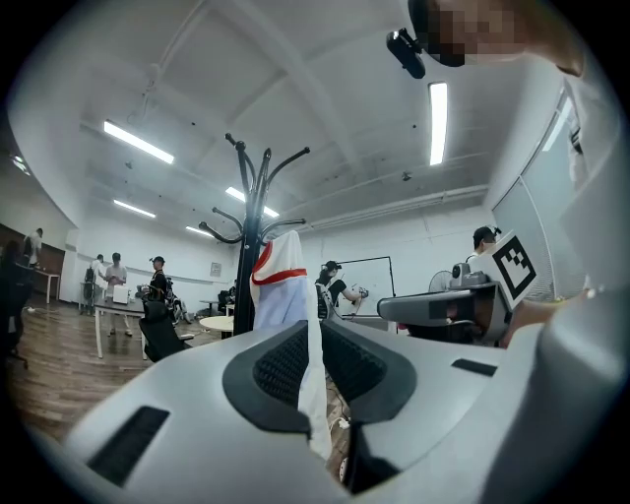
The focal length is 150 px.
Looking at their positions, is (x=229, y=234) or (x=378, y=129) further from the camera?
(x=229, y=234)

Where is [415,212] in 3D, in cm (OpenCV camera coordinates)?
(224.5, -76.0, 279.4)

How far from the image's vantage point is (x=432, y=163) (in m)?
1.593

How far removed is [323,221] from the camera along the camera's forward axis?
330.1 cm

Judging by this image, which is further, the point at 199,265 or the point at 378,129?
the point at 199,265

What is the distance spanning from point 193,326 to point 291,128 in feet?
17.972

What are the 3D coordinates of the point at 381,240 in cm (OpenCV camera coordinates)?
(150.2, -14.0, 304.9)

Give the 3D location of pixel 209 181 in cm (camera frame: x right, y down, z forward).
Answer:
(-234.9, -149.5, 282.1)

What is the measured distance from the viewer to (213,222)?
176.69 inches

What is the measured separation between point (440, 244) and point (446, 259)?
309mm

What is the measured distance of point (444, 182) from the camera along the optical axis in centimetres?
233.0

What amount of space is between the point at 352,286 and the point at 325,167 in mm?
2482

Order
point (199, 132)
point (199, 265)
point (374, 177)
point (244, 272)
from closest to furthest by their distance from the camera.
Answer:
point (244, 272) → point (199, 132) → point (374, 177) → point (199, 265)

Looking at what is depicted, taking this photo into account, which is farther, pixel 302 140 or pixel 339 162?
pixel 339 162

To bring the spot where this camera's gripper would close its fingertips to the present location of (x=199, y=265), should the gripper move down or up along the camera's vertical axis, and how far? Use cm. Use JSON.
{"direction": "down", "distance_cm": 61.3}

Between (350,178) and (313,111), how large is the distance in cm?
176.6

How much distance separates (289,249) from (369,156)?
10.534ft

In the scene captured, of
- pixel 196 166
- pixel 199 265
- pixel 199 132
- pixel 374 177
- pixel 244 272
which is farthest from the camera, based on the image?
pixel 199 265

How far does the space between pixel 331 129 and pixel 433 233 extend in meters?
2.760

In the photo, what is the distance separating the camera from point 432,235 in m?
2.477

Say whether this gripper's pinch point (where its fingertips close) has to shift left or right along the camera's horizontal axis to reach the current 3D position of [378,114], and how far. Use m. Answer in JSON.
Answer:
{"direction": "right", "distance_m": 1.067}

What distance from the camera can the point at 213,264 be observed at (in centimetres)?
511.3

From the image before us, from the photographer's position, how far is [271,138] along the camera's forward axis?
222.6cm

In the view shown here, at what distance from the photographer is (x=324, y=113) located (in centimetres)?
187.3

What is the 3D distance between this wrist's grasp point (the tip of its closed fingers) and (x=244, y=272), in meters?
0.313

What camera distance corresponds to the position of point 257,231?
1.296ft

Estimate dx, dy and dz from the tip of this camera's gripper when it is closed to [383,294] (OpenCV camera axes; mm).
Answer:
(1053, 662, 1925)
